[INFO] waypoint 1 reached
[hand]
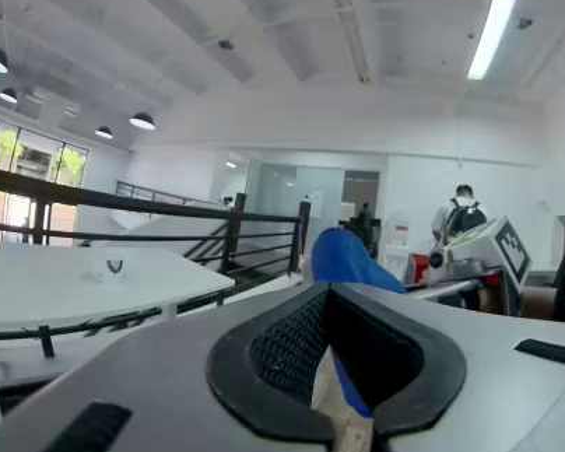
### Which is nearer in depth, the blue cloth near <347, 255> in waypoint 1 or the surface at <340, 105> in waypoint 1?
blue cloth near <347, 255> in waypoint 1

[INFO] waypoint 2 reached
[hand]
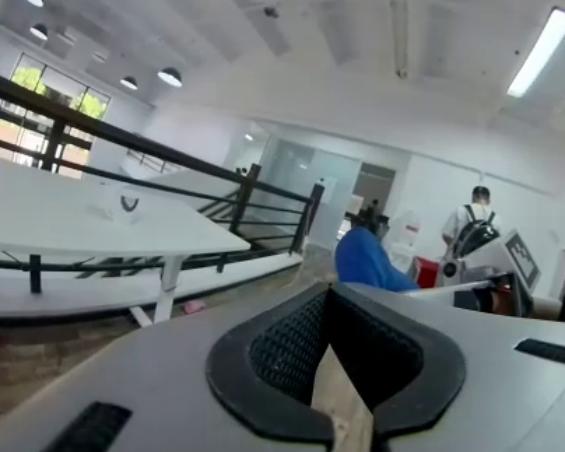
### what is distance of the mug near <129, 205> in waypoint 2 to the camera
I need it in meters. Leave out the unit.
0.62

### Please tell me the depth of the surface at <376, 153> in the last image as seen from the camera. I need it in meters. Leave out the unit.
4.46

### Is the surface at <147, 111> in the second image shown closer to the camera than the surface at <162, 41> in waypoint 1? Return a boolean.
false

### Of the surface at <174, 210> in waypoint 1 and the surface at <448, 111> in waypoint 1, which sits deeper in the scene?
surface at <448, 111> in waypoint 1

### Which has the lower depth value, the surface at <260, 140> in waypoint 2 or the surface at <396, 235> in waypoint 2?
surface at <396, 235> in waypoint 2

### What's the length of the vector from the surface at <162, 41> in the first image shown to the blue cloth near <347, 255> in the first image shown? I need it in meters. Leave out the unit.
5.10

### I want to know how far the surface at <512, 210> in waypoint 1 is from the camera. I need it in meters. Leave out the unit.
1.97

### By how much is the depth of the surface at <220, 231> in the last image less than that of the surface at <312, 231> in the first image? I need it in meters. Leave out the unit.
4.49

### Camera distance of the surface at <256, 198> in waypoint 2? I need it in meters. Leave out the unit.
4.91

